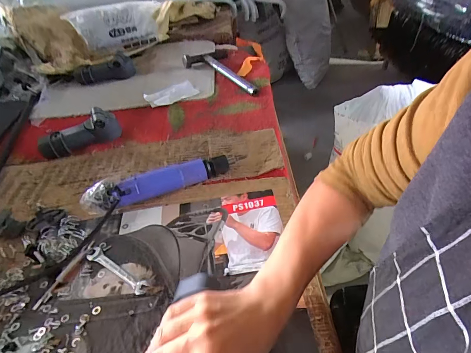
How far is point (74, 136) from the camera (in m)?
0.627
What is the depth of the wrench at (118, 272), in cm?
42.5
